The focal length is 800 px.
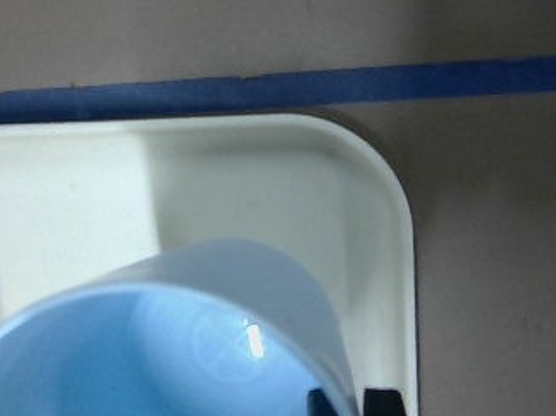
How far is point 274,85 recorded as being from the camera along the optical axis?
230 millimetres

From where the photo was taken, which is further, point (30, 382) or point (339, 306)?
point (339, 306)

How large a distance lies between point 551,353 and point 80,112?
0.516 feet

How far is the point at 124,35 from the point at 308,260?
3.36 inches

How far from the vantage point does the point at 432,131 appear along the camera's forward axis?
227 millimetres

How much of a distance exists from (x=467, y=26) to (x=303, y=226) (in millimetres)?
73

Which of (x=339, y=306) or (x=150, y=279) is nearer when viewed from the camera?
(x=150, y=279)

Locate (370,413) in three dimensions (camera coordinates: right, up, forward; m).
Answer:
(0.017, -0.037, 0.148)

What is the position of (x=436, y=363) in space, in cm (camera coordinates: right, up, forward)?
(4.8, -4.7, 24.3)

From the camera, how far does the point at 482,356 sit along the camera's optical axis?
241 mm

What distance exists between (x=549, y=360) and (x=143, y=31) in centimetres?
15.4

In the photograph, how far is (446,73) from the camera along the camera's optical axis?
0.223 meters

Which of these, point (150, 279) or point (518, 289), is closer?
point (150, 279)

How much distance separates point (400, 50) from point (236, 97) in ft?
0.161

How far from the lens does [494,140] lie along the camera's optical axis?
0.741 feet

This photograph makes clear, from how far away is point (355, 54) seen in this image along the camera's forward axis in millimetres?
225

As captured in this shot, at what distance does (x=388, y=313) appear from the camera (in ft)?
0.775

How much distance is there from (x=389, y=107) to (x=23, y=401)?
0.123 meters

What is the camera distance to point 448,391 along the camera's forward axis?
0.244 m

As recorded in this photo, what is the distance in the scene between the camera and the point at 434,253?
9.26 inches

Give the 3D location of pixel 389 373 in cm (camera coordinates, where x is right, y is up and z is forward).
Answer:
(3.3, -4.9, 24.0)
